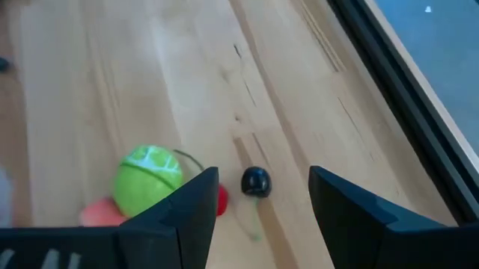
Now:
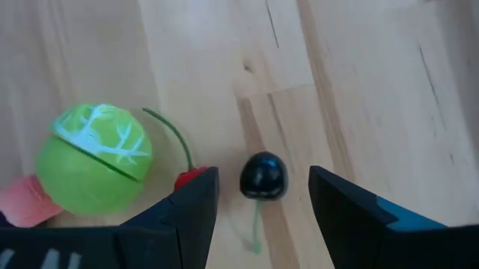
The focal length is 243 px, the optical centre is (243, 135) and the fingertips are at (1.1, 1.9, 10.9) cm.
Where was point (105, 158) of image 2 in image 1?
[158, 173]
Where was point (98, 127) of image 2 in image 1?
[153, 157]
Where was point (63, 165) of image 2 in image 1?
[132, 181]
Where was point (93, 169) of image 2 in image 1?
[150, 181]
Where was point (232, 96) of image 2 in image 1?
[229, 136]
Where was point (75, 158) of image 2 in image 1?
[140, 175]
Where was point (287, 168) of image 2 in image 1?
[270, 176]
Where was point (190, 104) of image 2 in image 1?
[203, 144]
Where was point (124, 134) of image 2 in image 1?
[167, 160]
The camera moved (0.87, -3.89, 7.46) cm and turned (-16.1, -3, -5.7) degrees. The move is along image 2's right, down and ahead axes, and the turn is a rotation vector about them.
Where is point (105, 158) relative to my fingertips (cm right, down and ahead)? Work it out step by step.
In image 1: (158, 173)
Lens distortion: small
Without the rotation = (158, 173) rotated by (16.1, 3, 5.7) degrees = (172, 96)
Shift in x = 172 − 105 = 67 px
Pixels from centre = 172 − 243 = -71 px
Depth = (focal length × move right − pixels from centre × move ahead) ÷ shift = (243 × 0.87 − (-71) × 7.46) ÷ 67 = (211.41 − (-529.66)) ÷ 67 = 741.07 ÷ 67 = 11.1 cm
Right of the camera = (x − centre x) × depth ÷ focal length = (105 − 243) × 11.1 ÷ 243 = -6.3 cm
Down from the camera = (y − centre y) × depth ÷ focal length = (158 − 135) × 11.1 ÷ 243 = 1.1 cm
Offset = (right, down, depth) − fingertips = (-6.3, 1.1, 11.1) − (1.1, 1.9, 10.9) = (-7.4, -0.8, 0.2) cm
Between the fingers? no
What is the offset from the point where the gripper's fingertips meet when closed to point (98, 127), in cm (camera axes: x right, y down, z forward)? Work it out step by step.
In image 1: (153, 157)
Lens distortion: small
Without the rotation = (153, 157) rotated by (16.1, 3, 5.7) degrees = (167, 80)
Shift in x = 167 − 98 = 69 px
Pixels from centre = 167 − 243 = -76 px
Depth = (focal length × move right − pixels from centre × move ahead) ÷ shift = (243 × 0.87 − (-76) × 7.46) ÷ 69 = (211.41 − (-566.96)) ÷ 69 = 778.37 ÷ 69 = 11.3 cm
Right of the camera = (x − centre x) × depth ÷ focal length = (98 − 243) × 11.3 ÷ 243 = -6.7 cm
Down from the camera = (y − centre y) × depth ÷ focal length = (127 − 135) × 11.3 ÷ 243 = -0.4 cm
Offset = (right, down, depth) − fingertips = (-6.7, -0.4, 11.3) − (1.1, 1.9, 10.9) = (-7.8, -2.3, 0.4) cm
Between the fingers? no
